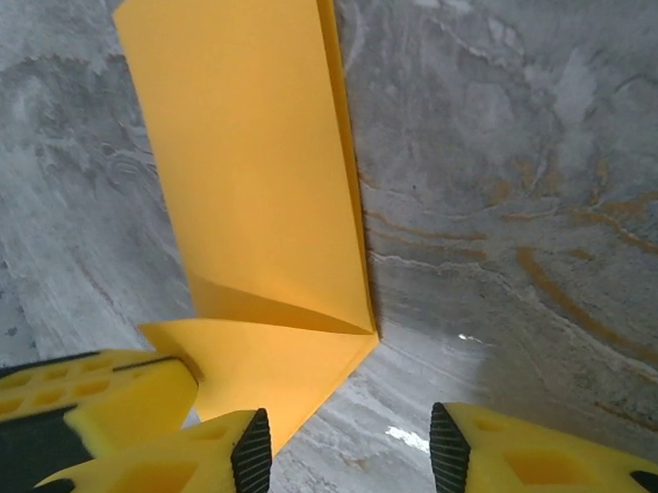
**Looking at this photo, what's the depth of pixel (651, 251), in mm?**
Approx. 64mm

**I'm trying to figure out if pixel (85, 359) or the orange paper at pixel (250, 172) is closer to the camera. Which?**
The orange paper at pixel (250, 172)

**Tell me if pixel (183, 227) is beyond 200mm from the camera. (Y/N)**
N

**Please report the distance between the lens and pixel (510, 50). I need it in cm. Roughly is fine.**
Approx. 7cm

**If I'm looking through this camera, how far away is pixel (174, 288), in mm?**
Approx. 196mm

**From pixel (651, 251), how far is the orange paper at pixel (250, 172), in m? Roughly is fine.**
Approx. 0.09m

